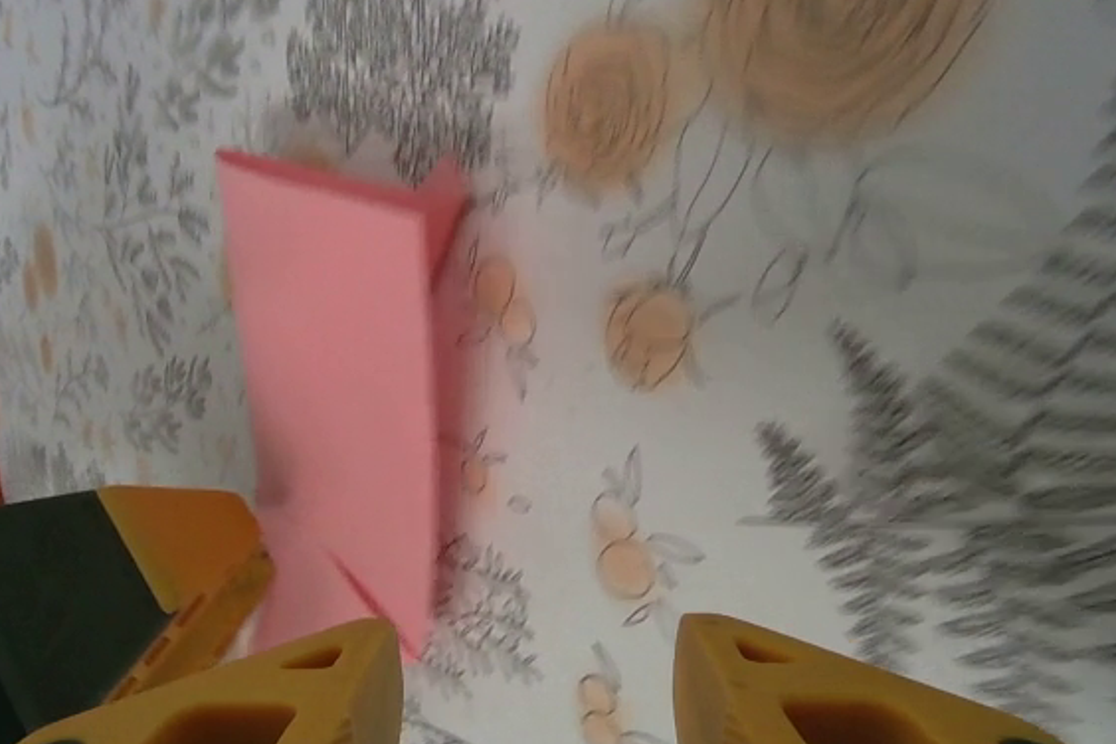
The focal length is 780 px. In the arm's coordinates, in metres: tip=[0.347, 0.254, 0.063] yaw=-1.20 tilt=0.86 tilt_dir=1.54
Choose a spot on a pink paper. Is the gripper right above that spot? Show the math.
Pink paper: pixel (337, 256)
Spot straight below the gripper: (749, 551)
Offset right in the image: about -0.092 m
Offset up in the image: about 0.047 m
Image right, in the arm's axes = (cos(yaw), sin(yaw)) = (cos(-1.20), sin(-1.20)) = (0.362, -0.932)
Image up, in the arm's axes = (-sin(yaw), cos(yaw)) = (0.932, 0.362)
Move = offset right * image right + offset up * image up = -0.092 * (0.362, -0.932) + 0.047 * (0.932, 0.362) = (0.011, 0.103) m
Target = tip + move = (0.347, 0.254) + (0.011, 0.103) = (0.358, 0.357) m
Length of the move = sqrt(0.011^2 + 0.103^2) = 0.104 m
Lined up (within 0.02 m)? 0.104 >= 0.02, so no
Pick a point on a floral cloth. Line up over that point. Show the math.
Floral cloth: pixel (806, 270)
Spot straight below the gripper: (749, 551)
Offset right in the image: about 0.008 m
Offset up in the image: about 0.045 m
Image right, in the arm's axes = (cos(yaw), sin(yaw)) = (cos(-1.20), sin(-1.20)) = (0.362, -0.932)
Image up, in the arm's axes = (-sin(yaw), cos(yaw)) = (0.932, 0.362)
Move = offset right * image right + offset up * image up = 0.008 * (0.362, -0.932) + 0.045 * (0.932, 0.362) = (0.045, 0.009) m
Target = tip + move = (0.347, 0.254) + (0.045, 0.009) = (0.392, 0.263) m
Length of the move = sqrt(0.045^2 + 0.009^2) = 0.046 m
Already lined up (within 0.02 m)? 0.046 >= 0.02, so no
